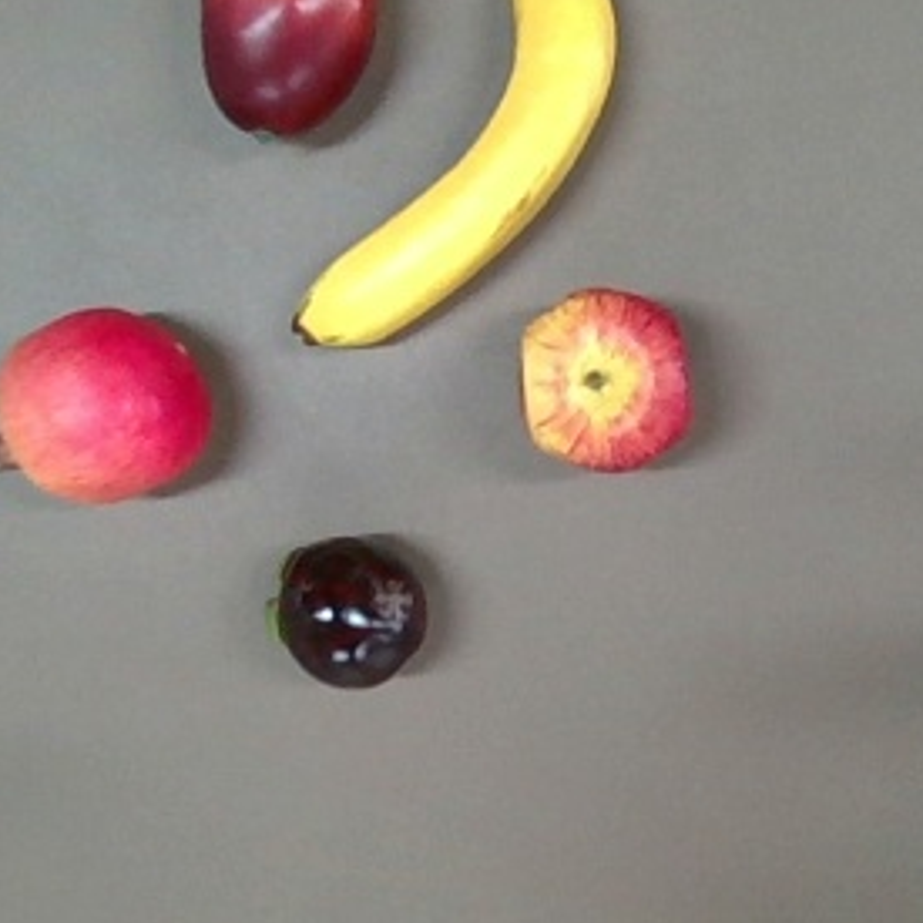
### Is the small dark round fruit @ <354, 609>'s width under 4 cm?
nope

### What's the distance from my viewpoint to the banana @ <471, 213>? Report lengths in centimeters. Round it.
I'd estimate 49 cm.

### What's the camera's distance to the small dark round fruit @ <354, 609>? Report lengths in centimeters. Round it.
Approximately 51 cm.

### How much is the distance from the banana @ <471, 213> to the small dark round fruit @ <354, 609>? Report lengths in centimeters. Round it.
Estimated: 16 cm.

